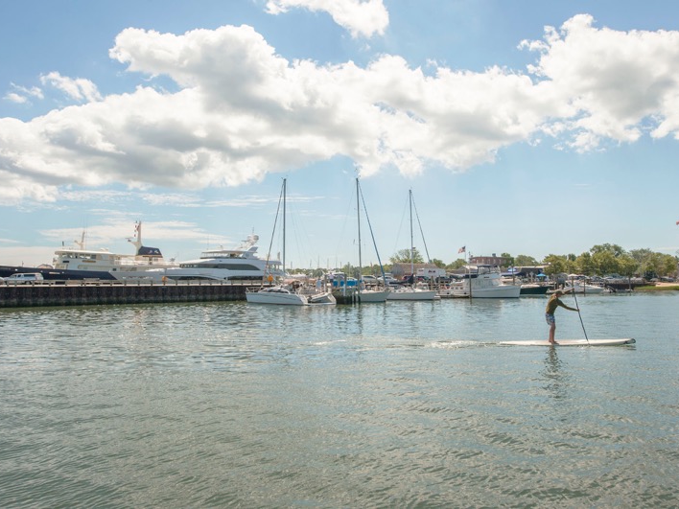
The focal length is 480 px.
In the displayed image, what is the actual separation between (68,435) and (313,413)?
5.64 meters

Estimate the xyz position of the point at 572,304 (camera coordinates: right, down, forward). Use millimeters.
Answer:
(32671, 7068, 67252)

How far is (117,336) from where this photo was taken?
1133 inches

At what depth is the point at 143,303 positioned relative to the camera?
205 feet

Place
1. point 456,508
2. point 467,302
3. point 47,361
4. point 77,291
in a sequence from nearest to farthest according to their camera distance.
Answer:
point 456,508, point 47,361, point 77,291, point 467,302

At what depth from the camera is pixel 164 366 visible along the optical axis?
19.1 metres

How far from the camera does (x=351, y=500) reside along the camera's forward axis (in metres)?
7.54

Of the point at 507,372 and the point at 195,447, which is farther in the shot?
the point at 507,372

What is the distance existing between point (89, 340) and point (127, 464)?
67.8 ft

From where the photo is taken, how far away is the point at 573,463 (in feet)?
29.2

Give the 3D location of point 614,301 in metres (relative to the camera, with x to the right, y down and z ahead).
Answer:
(38.82, 6.70, 67.64)

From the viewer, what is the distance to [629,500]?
7452 millimetres

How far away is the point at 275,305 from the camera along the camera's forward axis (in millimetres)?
59415

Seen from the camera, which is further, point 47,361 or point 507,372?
point 47,361

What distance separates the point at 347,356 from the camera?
21.6 metres

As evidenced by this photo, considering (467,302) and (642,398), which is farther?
(467,302)

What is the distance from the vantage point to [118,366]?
62.6 ft

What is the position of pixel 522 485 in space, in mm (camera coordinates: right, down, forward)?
(3065, 3886, 8027)

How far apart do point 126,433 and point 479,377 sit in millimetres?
11029

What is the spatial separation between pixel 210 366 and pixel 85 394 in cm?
535

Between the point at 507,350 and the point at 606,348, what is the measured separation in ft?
15.2

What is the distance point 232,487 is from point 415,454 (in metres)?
3.60

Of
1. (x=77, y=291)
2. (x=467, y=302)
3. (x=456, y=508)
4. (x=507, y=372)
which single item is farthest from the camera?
(x=467, y=302)
